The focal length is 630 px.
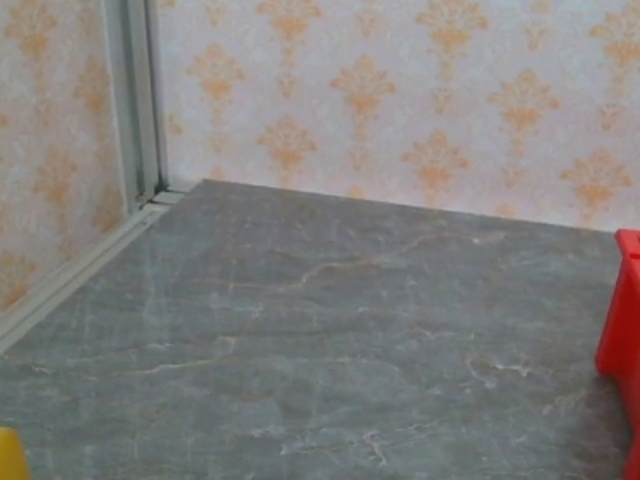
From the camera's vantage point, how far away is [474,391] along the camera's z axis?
353mm

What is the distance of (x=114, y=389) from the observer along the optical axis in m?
0.35

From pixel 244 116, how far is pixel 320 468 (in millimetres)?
393

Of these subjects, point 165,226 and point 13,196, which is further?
point 165,226

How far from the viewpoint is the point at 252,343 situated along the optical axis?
387mm

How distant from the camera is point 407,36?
542 millimetres

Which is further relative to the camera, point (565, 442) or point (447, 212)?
point (447, 212)

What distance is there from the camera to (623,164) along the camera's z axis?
1.771 feet

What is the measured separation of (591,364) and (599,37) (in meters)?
0.28

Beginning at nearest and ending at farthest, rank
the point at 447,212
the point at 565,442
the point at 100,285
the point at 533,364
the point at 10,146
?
the point at 565,442 → the point at 533,364 → the point at 100,285 → the point at 10,146 → the point at 447,212

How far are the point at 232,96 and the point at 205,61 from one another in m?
0.04

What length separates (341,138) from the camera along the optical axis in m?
0.59

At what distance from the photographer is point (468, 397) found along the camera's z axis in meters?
0.35

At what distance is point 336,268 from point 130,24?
30.1 cm

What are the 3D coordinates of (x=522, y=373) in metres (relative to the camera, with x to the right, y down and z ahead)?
(0.118, 0.078, 0.367)

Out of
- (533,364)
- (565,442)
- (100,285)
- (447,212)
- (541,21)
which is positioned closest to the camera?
(565,442)

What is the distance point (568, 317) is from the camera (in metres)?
0.42

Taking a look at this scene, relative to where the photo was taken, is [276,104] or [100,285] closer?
[100,285]

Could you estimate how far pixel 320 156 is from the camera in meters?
0.61

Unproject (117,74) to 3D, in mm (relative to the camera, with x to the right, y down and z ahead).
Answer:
(-187, -153, 578)

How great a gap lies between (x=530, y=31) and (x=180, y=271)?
0.34 m

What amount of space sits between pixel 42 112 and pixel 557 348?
16.55 inches

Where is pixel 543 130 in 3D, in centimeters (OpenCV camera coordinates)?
(19.5, -9.6, 54.6)
